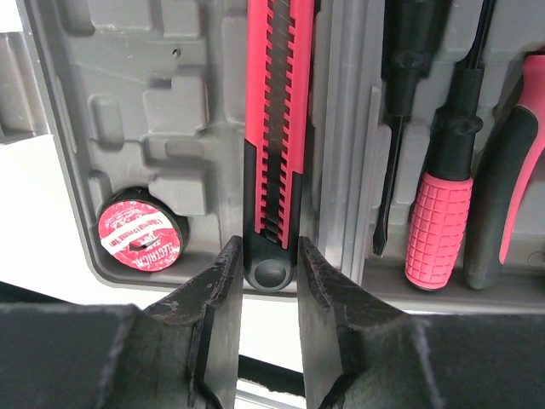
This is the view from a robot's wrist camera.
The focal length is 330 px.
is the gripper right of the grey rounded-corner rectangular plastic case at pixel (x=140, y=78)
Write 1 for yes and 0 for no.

1

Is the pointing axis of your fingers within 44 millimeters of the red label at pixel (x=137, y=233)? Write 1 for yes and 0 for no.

0

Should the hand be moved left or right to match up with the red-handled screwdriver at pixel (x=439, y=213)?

The answer is right.

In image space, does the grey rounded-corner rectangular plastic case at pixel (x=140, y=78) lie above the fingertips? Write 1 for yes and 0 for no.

1.

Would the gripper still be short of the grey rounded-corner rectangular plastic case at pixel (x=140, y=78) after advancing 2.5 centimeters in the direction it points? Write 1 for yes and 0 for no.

1

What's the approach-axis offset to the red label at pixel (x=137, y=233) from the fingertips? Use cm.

Close to 1.3 centimeters.

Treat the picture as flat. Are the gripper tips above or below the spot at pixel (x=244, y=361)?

The gripper tips appear above the spot at pixel (x=244, y=361) in the picture.

